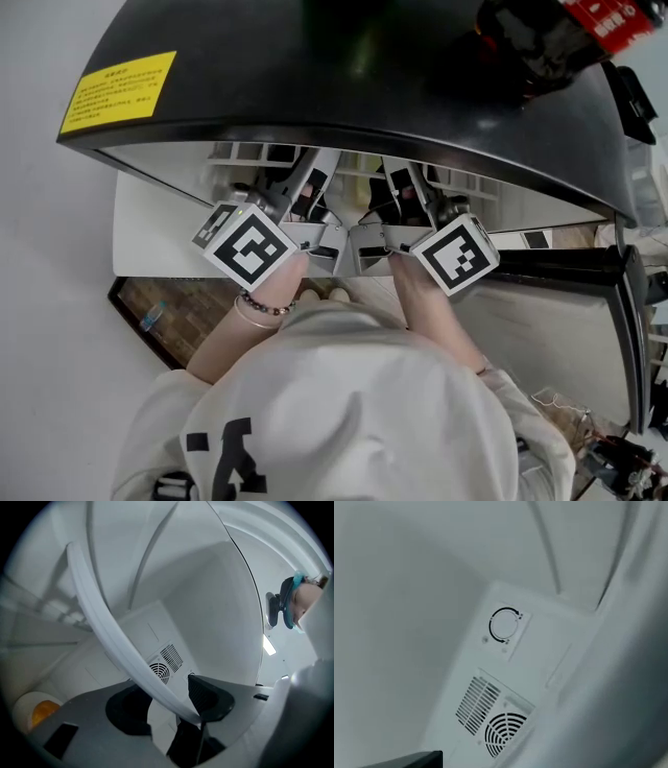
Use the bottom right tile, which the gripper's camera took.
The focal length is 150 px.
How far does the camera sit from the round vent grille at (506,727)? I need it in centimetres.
16.5 centimetres
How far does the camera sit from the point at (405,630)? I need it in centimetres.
14.6 centimetres
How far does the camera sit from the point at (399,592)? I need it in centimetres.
13.1 centimetres
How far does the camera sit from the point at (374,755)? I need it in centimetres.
13.5 centimetres
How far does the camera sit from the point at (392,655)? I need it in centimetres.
13.9 centimetres
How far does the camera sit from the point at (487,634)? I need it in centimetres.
21.0 centimetres
